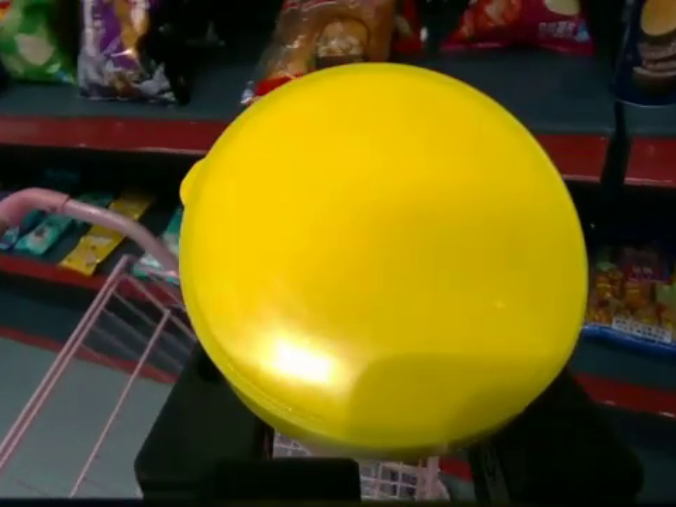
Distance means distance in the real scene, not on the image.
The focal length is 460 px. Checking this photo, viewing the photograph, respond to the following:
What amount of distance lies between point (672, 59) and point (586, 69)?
0.316 ft

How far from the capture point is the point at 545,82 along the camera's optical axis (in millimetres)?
480

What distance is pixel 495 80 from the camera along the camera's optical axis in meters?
0.503

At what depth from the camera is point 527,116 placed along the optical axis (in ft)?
1.457

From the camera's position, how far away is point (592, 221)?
2.645 feet

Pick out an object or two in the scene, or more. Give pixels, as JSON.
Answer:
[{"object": "yellow lid", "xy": [383, 254]}]

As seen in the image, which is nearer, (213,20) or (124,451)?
(213,20)

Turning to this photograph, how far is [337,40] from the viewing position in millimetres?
512

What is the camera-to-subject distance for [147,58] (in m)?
0.601

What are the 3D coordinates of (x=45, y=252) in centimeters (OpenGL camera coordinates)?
(-77.6, 0.2, -120.5)

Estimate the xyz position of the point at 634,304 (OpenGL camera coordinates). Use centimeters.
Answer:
(45.1, -7.8, -70.5)

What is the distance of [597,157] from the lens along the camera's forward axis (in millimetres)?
420

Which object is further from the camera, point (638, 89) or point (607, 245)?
point (607, 245)

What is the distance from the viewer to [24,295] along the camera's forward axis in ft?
6.213

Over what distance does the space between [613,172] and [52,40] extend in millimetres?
801

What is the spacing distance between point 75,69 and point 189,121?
31.4 cm

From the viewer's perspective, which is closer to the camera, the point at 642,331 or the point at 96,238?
the point at 642,331

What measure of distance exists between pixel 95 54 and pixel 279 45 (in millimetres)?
287
